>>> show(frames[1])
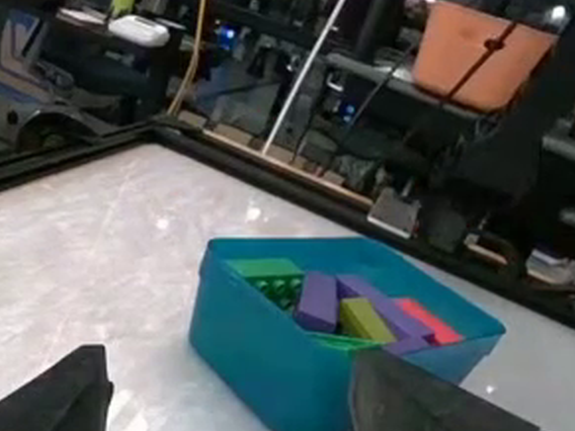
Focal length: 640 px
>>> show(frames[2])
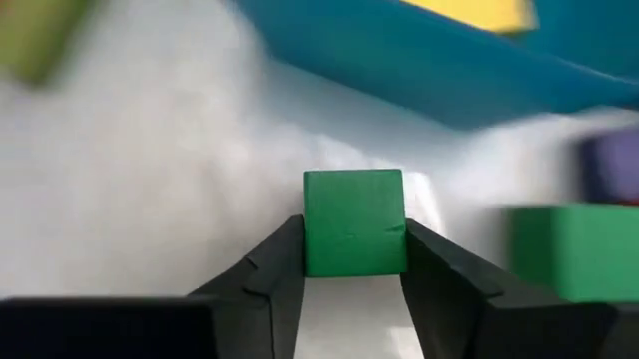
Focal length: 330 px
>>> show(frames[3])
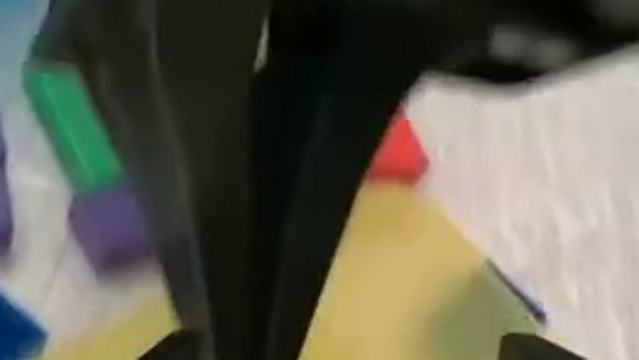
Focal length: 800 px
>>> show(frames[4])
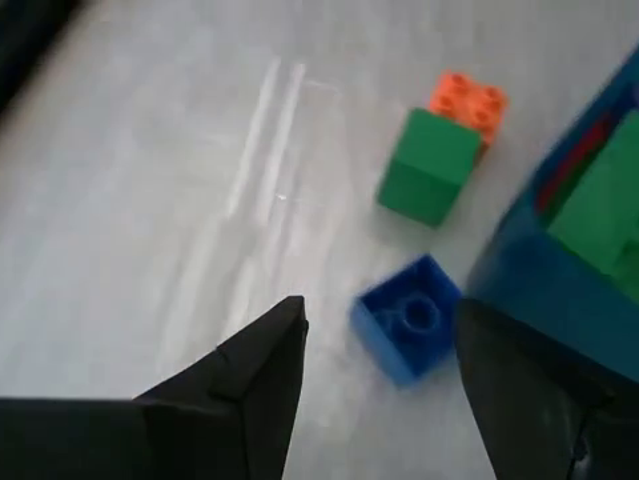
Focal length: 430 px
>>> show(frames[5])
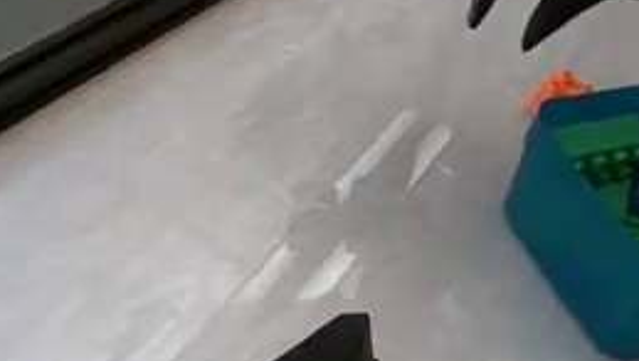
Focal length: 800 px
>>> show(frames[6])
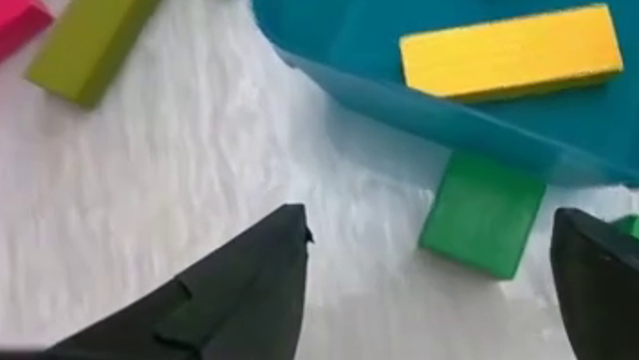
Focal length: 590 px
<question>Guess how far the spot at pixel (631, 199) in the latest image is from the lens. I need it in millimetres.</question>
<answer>193 mm.</answer>
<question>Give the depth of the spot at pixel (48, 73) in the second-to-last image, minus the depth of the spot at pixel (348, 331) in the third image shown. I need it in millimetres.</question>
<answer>126 mm.</answer>
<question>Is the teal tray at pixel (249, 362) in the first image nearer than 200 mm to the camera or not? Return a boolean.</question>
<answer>False</answer>
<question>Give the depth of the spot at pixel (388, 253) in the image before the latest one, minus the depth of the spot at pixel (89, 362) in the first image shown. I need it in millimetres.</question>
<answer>302 mm.</answer>
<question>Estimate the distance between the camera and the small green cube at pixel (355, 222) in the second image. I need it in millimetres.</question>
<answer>94 mm.</answer>
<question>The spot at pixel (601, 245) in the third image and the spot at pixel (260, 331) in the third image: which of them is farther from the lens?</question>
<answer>The spot at pixel (601, 245) in the third image.</answer>
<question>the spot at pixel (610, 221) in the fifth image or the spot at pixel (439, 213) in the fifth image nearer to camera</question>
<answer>The spot at pixel (610, 221) in the fifth image.</answer>
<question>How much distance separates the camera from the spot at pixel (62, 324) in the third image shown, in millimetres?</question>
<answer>239 mm.</answer>
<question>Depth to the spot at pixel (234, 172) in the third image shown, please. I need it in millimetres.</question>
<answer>136 mm.</answer>
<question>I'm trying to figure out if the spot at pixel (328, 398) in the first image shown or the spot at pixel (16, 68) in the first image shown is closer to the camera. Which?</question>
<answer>The spot at pixel (328, 398) in the first image shown.</answer>
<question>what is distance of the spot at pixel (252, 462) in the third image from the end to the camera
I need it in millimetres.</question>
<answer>66 mm.</answer>
